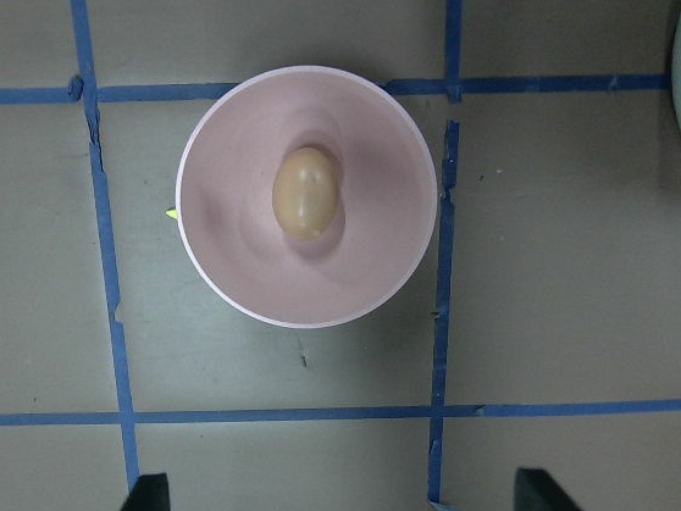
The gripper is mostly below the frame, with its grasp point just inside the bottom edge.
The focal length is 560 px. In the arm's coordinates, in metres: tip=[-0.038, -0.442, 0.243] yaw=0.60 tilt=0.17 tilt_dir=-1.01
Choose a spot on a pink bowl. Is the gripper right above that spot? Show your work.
Pink bowl: at (327, 281)
Going straight down, the gripper lands at: (314, 275)
Error right in the picture: about 0.008 m
Error up in the picture: about -0.002 m
Picture right, in the arm's axes = (cos(yaw), sin(yaw)) = (cos(0.60), sin(0.60)) = (0.825, 0.565)
Picture up, in the arm's axes = (-sin(yaw), cos(yaw)) = (-0.565, 0.825)
Move = error right * picture right + error up * picture up = 0.008 * (0.825, 0.565) + (-0.002) * (-0.565, 0.825) = (0.008, 0.003) m
Goal = tip + move = (-0.038, -0.442) + (0.008, 0.003) = (-0.030, -0.439) m
Length of the move = sqrt(0.008^2 + 0.003^2) = 0.009 m
Lined up (within 0.02 m)? 0.009 < 0.02, so yes
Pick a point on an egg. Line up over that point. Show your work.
Egg: at (305, 195)
Going straight down, the gripper lands at: (314, 275)
Error right in the picture: about -0.006 m
Error up in the picture: about 0.056 m
Picture right, in the arm's axes = (cos(yaw), sin(yaw)) = (cos(0.60), sin(0.60)) = (0.825, 0.565)
Picture up, in the arm's axes = (-sin(yaw), cos(yaw)) = (-0.565, 0.825)
Move = error right * picture right + error up * picture up = -0.006 * (0.825, 0.565) + 0.056 * (-0.565, 0.825) = (-0.037, 0.043) m
Goal = tip + move = (-0.038, -0.442) + (-0.037, 0.043) = (-0.075, -0.399) m
Length of the move = sqrt((-0.037)^2 + 0.043^2) = 0.057 m
Lined up to begin with (within 0.02 m)? 0.057 >= 0.02, so no
